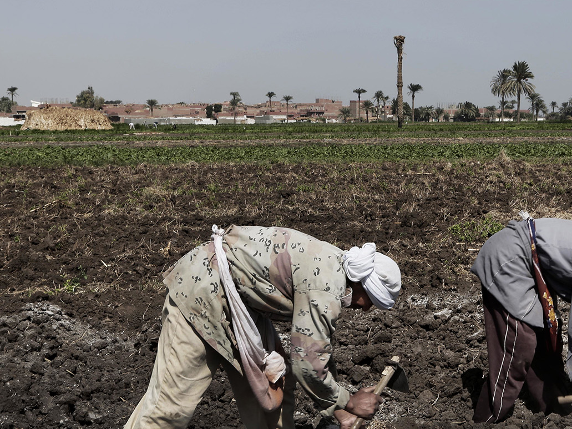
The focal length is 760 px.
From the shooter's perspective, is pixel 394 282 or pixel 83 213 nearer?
pixel 394 282

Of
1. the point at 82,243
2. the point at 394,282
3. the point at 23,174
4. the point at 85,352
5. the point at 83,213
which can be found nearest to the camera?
the point at 394,282

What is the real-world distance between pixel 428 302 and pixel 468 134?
31761 millimetres

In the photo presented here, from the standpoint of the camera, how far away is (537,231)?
12.1ft

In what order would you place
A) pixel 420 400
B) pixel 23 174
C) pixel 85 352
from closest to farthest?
pixel 420 400, pixel 85 352, pixel 23 174

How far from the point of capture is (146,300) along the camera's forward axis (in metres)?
6.52

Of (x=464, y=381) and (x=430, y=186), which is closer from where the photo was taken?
(x=464, y=381)

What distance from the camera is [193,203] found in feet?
36.6

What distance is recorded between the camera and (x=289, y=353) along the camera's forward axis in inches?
121

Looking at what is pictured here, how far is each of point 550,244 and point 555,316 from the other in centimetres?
40

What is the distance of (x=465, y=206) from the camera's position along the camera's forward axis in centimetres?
1015

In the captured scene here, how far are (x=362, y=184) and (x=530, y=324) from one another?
9184mm

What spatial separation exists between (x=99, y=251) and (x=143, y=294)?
172cm

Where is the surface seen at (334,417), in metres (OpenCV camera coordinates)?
(0.21, 0.88, 3.26)

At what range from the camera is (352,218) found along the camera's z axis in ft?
32.3

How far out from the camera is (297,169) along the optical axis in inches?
610

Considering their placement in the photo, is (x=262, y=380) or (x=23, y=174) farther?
(x=23, y=174)

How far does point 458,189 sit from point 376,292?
30.0 feet

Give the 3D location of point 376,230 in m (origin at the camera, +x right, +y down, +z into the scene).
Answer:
(1.08, 0.18, 8.98)

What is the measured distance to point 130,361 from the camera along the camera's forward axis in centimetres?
543

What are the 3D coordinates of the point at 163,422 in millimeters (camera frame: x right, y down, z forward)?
(-525, 901, 3335)

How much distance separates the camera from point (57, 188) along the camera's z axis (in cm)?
1287

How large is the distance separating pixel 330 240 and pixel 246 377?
5.28 meters
